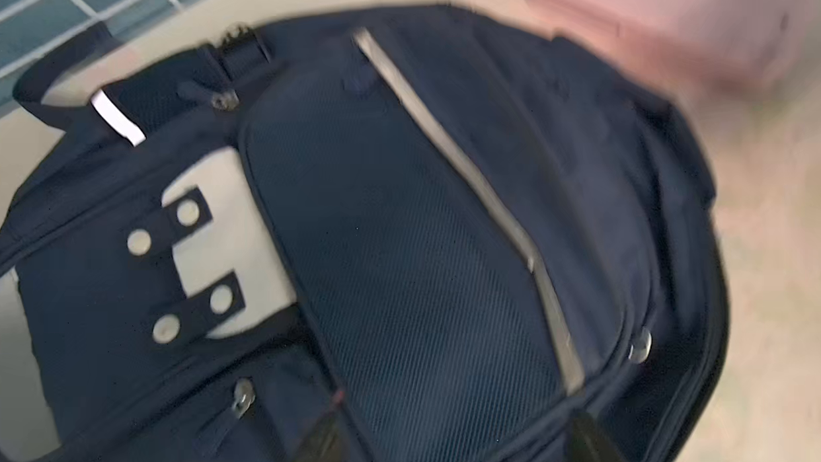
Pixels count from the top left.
* **the zipper at [561, 337] left/right from fingers:** 2.3 inches right
* **the pink pencil case at [680, 9] horizontal side vs hand:** Right
* **the zipper at [561, 337] depth value:** 8.9 inches
